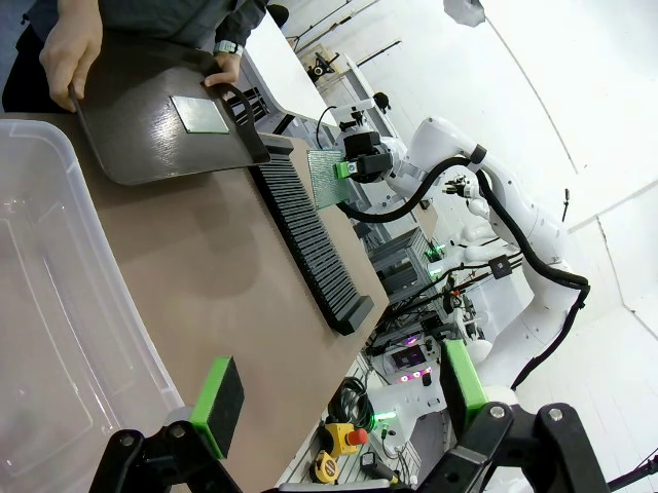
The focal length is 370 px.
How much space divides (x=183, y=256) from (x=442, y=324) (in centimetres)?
187.6

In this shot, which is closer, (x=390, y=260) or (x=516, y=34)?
(x=390, y=260)

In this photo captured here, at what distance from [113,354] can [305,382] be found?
15.84 inches

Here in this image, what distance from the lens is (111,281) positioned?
0.960 ft

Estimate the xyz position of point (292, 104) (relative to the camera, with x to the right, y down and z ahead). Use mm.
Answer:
(-130, -529, 1260)

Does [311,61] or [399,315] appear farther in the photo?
[311,61]

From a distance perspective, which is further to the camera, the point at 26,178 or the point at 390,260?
the point at 390,260

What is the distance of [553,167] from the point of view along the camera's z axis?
2.73 m

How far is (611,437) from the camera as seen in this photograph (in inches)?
64.41

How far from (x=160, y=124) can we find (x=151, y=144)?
5.3 cm

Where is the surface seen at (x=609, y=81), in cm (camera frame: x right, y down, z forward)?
(245.8, -149.5, 234.9)

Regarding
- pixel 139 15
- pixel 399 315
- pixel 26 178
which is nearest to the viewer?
pixel 26 178

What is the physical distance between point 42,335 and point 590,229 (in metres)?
3.56

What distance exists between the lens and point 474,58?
8.924ft

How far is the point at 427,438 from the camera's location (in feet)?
5.10

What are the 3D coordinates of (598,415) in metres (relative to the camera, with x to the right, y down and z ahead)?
(1.815, 1.099, 1.859)

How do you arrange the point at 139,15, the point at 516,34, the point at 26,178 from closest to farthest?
the point at 26,178 → the point at 139,15 → the point at 516,34

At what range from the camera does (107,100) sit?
1.448ft

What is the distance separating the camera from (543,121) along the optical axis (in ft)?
8.74

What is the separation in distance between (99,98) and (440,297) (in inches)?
82.79

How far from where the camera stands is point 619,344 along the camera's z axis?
2.32 m

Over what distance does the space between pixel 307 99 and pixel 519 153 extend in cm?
215.0

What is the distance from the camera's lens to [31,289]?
28.9 centimetres
